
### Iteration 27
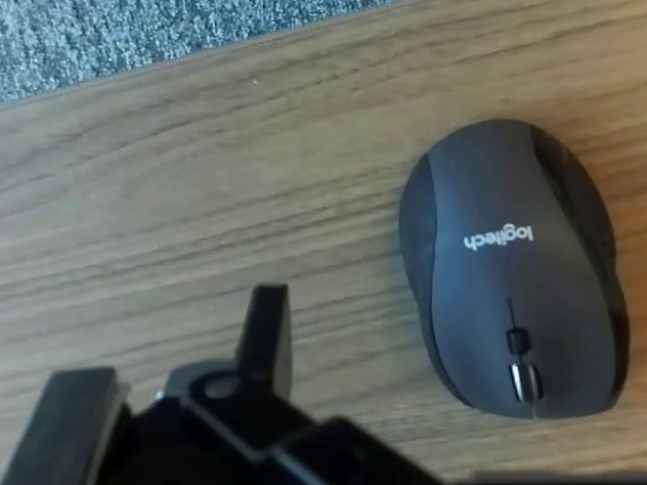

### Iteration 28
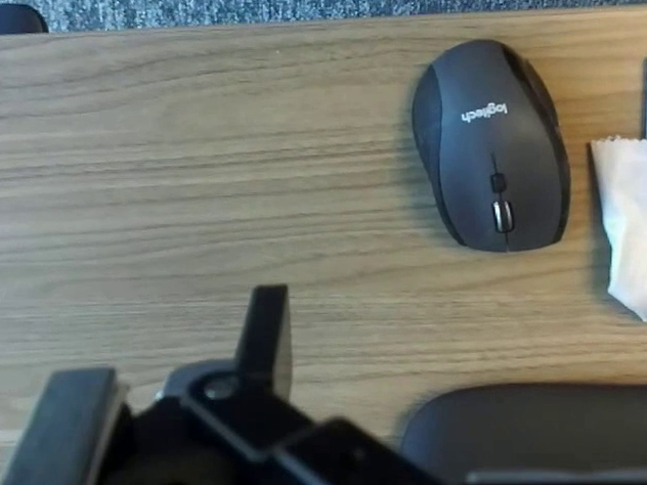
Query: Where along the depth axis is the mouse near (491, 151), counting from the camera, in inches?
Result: 13.5 inches
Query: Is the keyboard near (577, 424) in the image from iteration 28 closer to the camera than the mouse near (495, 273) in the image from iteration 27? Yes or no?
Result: no
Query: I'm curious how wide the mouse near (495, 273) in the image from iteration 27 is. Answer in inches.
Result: 2.5 inches
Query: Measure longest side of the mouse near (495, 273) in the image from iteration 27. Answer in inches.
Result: 3.9 inches
